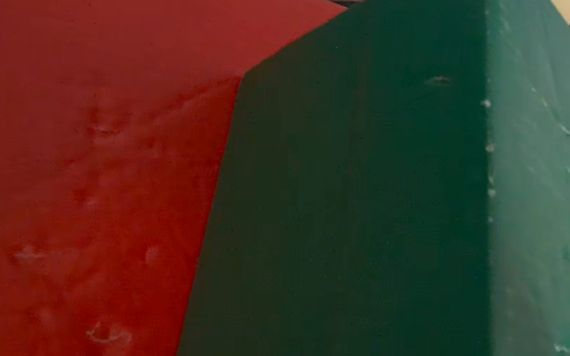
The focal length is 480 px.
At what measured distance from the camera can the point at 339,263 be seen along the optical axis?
0.11 m

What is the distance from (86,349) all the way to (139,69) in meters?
0.08

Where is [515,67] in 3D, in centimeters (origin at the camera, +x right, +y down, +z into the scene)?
(5.5, -2.5, 10.6)

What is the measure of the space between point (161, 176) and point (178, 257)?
0.03m

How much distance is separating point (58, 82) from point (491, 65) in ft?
0.41

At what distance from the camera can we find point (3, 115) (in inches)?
5.84

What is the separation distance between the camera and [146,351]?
0.520 feet

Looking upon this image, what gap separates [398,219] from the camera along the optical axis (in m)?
0.10

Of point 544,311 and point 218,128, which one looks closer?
point 544,311

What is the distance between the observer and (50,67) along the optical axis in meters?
0.16

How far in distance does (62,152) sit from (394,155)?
0.328 ft

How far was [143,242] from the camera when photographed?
162 mm

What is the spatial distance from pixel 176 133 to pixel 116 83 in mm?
23

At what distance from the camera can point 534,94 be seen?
11.0cm

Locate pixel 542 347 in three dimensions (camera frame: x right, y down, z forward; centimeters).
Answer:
(5.1, 3.1, 8.8)

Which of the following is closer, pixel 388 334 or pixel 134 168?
pixel 388 334

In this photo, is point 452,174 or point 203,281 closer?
point 452,174

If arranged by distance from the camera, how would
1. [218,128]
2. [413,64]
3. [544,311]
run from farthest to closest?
[218,128] → [413,64] → [544,311]

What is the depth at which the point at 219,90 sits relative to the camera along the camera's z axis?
184 mm

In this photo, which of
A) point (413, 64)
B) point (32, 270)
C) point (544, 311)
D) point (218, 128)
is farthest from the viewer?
point (218, 128)

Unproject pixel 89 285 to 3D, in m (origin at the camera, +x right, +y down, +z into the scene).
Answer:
(-0.054, 0.028, 0.153)

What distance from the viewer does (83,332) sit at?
0.15 meters
